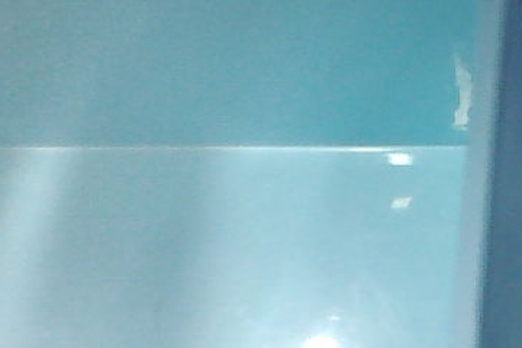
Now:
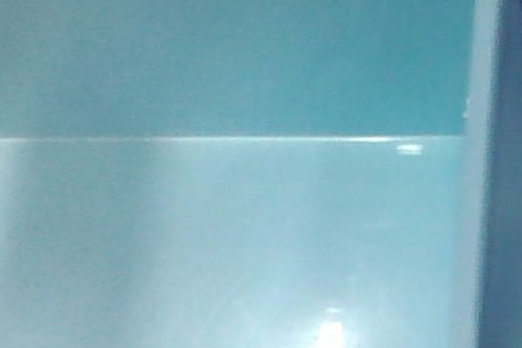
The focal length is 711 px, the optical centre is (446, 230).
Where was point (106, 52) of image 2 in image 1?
[190, 33]
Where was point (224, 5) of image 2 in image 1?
out of view
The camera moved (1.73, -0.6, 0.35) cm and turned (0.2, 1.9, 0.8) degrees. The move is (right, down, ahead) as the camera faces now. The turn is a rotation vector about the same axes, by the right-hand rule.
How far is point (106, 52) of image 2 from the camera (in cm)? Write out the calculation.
Same point in image 1: (190, 33)
Lens distortion: small
Corrected for the turn = (190, 33) rotated by (-0.2, -1.9, -0.8) degrees = (161, 37)
Parallax in x = 161 − 106 = 55 px
Pixels from centre = 161 − 446 = -285 px
Depth = (focal length × move right − pixels from centre × move ahead) / parallax = (711 × 1.73 − (-285) × 0.35) / 55 = (1230.03 − (-99.75)) / 55 = 1329.78 / 55 = 24.2 cm
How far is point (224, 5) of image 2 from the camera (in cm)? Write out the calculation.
Same point in image 1: out of view, so can't triangulate
Estimated depth ≈ 22.7 cm
